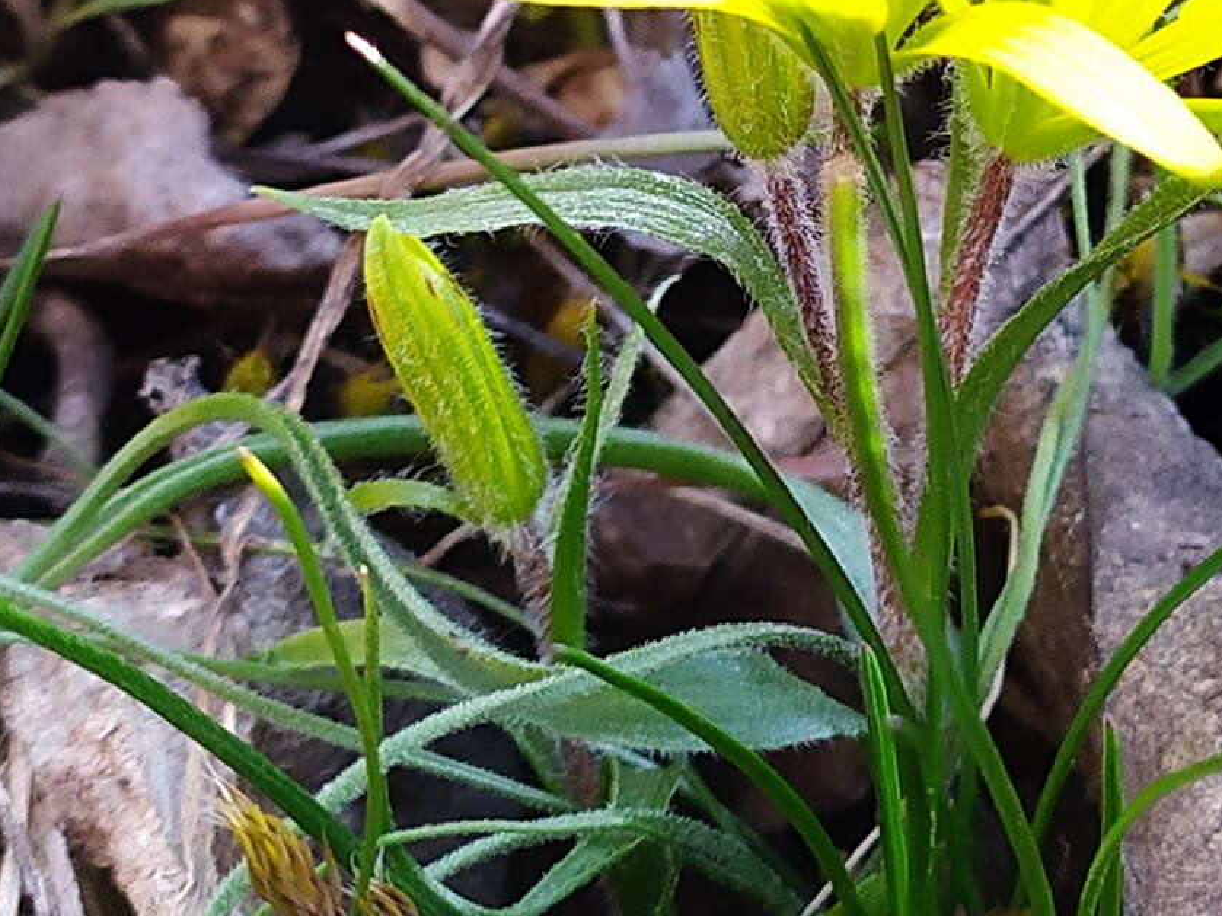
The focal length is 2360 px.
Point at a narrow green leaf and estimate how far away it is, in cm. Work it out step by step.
Position in the image: (600, 206)
Endpoints: (257, 194), (775, 258)
Apparent size = sqrt((775 - 257)^2 + (258 - 194)^2) = 522 px
Real size ≈ 1.9 cm
Distance = focal length * real size / apparent size = 2360 * 1.9 / 522 = 8.6 cm
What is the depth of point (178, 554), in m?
0.113
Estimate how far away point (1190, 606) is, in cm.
10.1
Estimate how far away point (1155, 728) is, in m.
0.099
